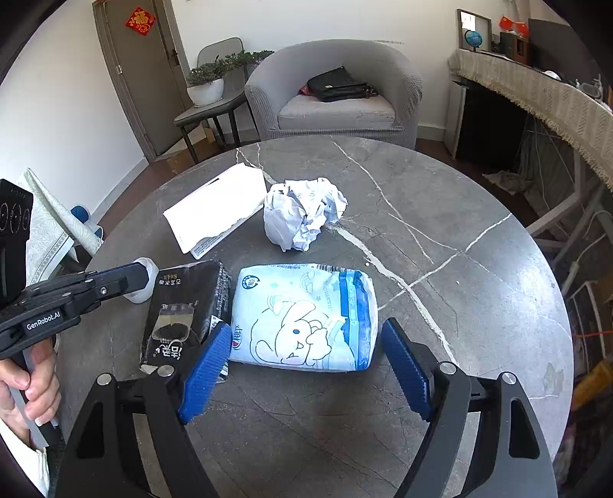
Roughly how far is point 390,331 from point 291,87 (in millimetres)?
1226

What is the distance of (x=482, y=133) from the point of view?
0.900 m

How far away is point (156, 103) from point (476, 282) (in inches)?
106.10

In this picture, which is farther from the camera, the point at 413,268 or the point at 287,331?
the point at 413,268

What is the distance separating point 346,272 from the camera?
128mm

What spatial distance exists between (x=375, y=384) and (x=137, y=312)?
0.581 ft

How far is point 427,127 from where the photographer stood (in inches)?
47.36

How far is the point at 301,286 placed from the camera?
122mm

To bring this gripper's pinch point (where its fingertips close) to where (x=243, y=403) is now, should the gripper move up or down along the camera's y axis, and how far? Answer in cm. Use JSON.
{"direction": "down", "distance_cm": 4.1}

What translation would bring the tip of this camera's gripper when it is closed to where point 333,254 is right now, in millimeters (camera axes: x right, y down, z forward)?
(17, -39, 28)

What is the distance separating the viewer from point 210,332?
0.327 feet

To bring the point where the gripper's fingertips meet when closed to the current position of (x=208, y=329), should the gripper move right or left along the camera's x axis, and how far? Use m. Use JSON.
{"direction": "left", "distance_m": 0.051}

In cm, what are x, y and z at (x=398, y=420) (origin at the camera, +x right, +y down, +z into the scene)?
(4.5, 7.9, 8.8)

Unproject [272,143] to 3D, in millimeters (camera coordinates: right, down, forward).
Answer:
(-44, -153, 285)

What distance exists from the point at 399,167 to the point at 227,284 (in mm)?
193

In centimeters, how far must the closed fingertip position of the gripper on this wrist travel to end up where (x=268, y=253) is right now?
6.1

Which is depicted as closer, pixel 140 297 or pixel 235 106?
pixel 140 297

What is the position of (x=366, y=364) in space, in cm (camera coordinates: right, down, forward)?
(2.8, 4.9, 9.7)

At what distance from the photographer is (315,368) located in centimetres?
10.0

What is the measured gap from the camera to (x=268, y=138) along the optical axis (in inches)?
35.65

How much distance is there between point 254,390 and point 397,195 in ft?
0.592

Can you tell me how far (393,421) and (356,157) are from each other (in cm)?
23.8

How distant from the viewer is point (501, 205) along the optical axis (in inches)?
6.45

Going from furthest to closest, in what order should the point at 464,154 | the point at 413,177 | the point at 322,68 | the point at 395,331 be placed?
the point at 464,154 → the point at 322,68 → the point at 413,177 → the point at 395,331

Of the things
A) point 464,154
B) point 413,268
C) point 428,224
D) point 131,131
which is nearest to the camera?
point 413,268

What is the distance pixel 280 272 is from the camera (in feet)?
0.428

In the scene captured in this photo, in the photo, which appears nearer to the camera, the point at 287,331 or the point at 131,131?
the point at 287,331
